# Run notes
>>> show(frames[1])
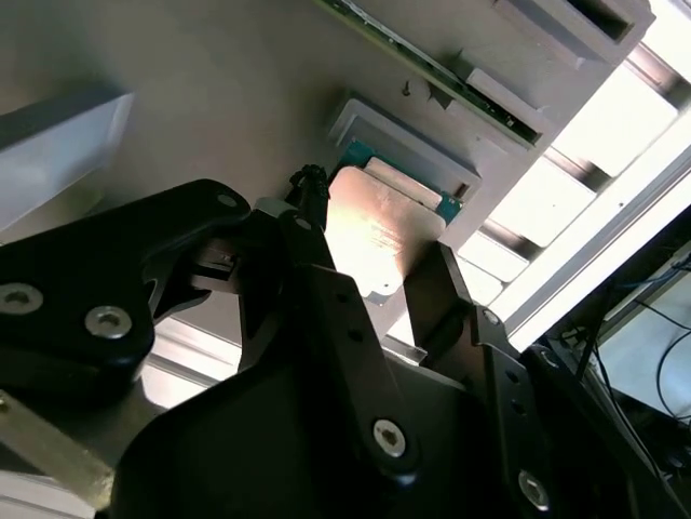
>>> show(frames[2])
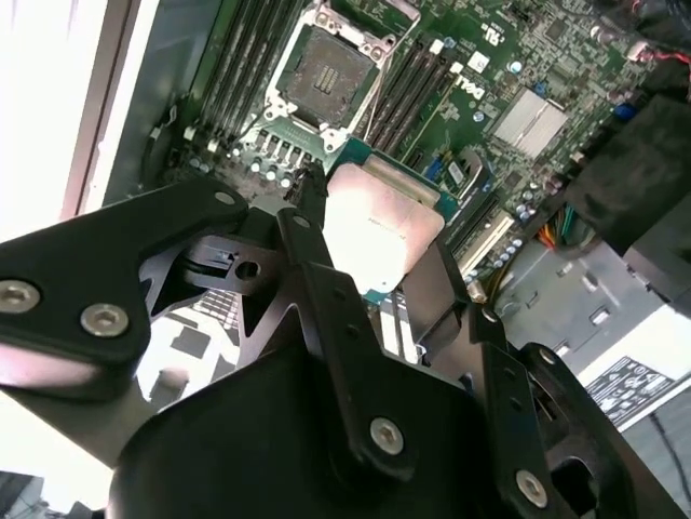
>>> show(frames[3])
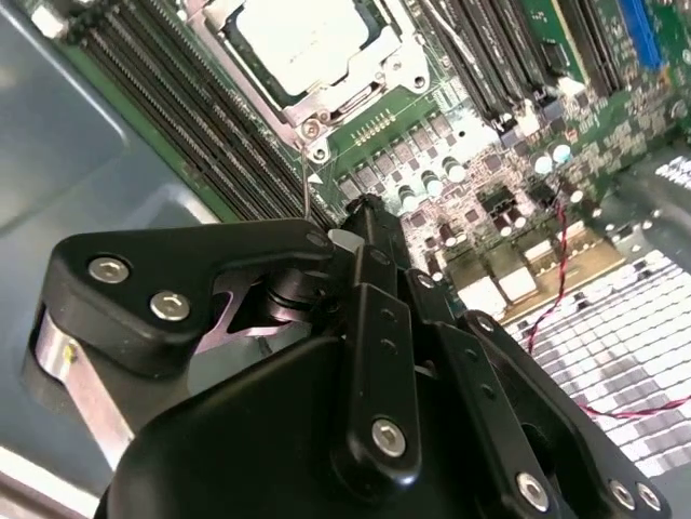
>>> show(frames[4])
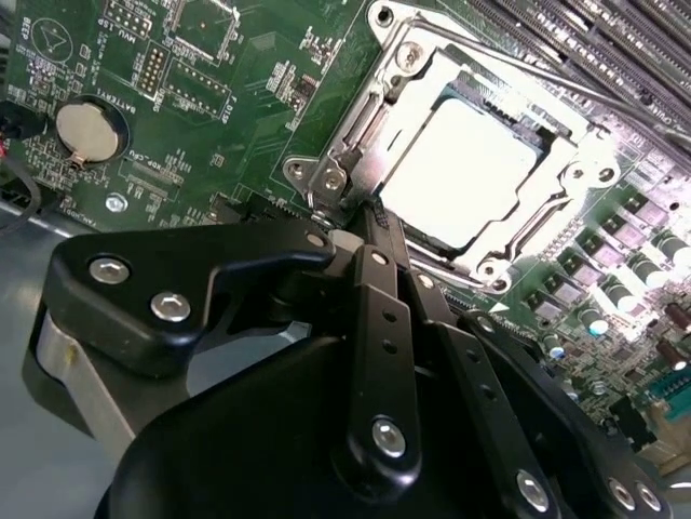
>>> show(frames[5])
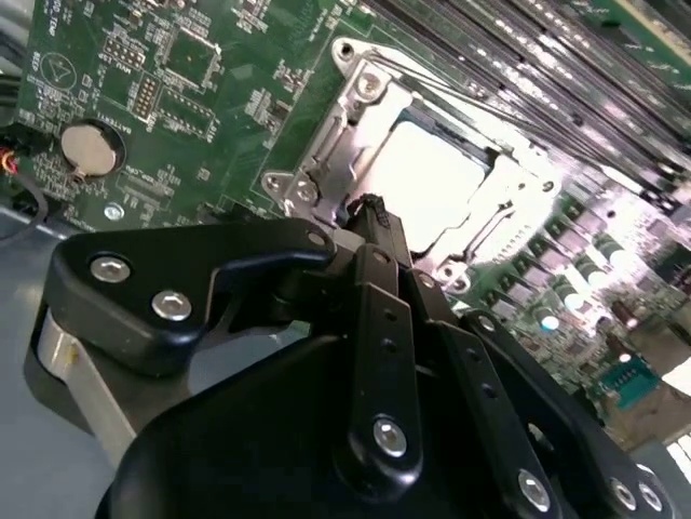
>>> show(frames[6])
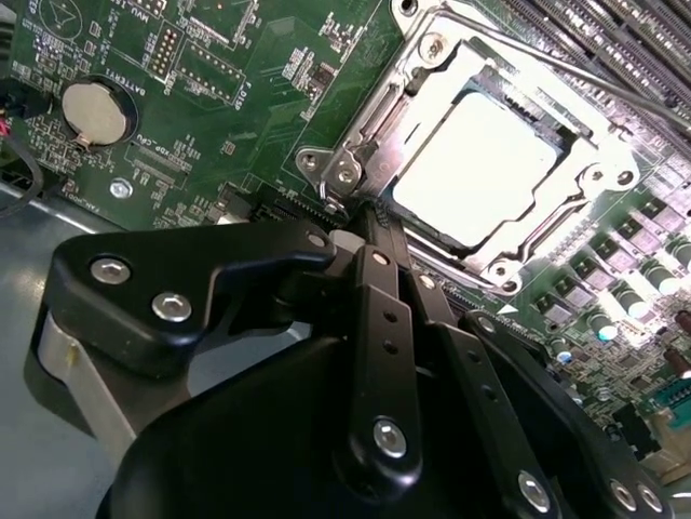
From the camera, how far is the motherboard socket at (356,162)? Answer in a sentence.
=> I'd say 142 mm.
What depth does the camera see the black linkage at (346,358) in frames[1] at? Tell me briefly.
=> 75 mm, roughly.
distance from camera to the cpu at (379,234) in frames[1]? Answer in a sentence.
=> That's 152 mm.
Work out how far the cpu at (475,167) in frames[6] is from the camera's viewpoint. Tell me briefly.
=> 139 mm.
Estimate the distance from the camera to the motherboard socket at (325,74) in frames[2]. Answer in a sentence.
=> The camera is 329 mm from the motherboard socket at (325,74) in frames[2].
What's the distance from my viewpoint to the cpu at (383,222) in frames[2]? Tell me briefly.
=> Roughly 150 mm.
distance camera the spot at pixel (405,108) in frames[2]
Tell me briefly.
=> Approximately 341 mm.
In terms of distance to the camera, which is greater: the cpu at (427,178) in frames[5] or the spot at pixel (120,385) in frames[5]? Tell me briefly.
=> Looks like the cpu at (427,178) in frames[5].
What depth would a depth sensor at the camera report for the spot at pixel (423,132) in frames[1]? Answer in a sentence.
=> I'd estimate 158 mm.
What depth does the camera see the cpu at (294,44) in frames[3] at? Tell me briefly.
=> 176 mm, roughly.
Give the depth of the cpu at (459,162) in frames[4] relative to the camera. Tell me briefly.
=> About 142 mm from the camera.
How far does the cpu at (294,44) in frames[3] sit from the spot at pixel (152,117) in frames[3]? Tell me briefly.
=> ~74 mm
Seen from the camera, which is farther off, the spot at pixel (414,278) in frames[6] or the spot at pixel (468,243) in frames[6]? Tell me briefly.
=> The spot at pixel (468,243) in frames[6], I'd say.
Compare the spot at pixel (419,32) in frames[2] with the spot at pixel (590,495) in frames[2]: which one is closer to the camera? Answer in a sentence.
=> The spot at pixel (590,495) in frames[2] is closer to the camera.
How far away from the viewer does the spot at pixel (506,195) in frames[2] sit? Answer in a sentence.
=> I'd estimate 383 mm.
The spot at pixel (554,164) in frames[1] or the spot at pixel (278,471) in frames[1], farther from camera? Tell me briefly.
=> the spot at pixel (554,164) in frames[1]
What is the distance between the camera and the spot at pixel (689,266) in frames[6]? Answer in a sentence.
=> Its depth is about 157 mm.
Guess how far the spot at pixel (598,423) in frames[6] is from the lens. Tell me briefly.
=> Roughly 216 mm.
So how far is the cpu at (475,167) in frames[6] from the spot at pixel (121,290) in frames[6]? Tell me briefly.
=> Just about 110 mm.
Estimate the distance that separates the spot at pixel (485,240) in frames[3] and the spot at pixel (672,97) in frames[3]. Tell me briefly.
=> Roughly 106 mm in a straight line.
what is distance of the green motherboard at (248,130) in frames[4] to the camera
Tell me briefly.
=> 146 mm, roughly.
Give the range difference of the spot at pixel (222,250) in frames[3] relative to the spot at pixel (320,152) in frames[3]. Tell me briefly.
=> -113 mm.
